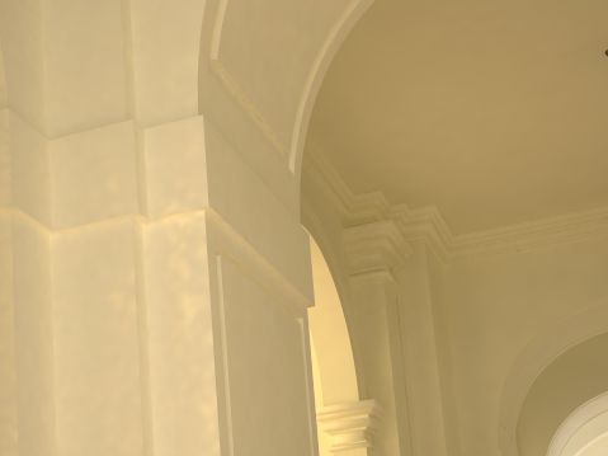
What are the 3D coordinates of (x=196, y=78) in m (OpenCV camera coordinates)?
(-0.48, -0.64, 5.17)

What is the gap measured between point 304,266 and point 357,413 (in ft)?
16.8

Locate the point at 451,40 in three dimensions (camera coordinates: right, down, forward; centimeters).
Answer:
(120, -148, 962)

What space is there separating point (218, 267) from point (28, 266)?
0.81 m

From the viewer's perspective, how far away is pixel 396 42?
9.59 meters

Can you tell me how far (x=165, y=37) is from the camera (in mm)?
5291

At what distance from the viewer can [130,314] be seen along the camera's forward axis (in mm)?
4745

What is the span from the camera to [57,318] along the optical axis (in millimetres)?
4856

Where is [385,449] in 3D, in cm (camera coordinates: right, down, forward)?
(83, 223, 1119)

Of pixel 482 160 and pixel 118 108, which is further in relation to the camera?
pixel 482 160

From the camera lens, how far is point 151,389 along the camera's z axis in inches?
185

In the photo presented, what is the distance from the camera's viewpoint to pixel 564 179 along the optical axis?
12266 millimetres

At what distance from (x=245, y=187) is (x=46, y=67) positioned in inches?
41.0

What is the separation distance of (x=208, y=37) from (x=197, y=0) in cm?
16

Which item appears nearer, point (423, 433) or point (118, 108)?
point (118, 108)

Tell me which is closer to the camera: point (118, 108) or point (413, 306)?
point (118, 108)

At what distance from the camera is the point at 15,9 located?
521 cm

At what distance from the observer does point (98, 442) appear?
15.0 feet

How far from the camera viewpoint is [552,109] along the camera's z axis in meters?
10.8

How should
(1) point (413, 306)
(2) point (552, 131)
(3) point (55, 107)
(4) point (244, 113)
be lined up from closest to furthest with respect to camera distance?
1. (3) point (55, 107)
2. (4) point (244, 113)
3. (2) point (552, 131)
4. (1) point (413, 306)

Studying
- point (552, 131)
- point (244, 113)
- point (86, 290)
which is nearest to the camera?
point (86, 290)

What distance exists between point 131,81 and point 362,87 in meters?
5.15

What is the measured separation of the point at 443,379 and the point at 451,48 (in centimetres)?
407
